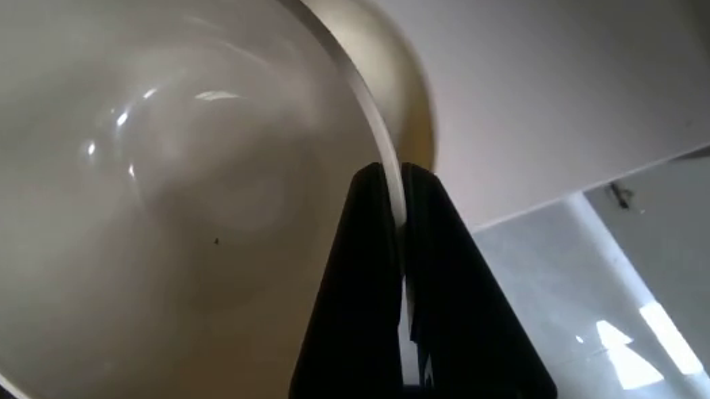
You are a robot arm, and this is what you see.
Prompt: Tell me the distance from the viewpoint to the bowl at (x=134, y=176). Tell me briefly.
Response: About 19 cm from the camera.

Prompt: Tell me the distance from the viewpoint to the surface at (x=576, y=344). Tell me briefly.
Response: About 57 cm from the camera.

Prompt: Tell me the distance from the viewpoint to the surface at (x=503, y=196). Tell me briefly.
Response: About 20 cm from the camera.

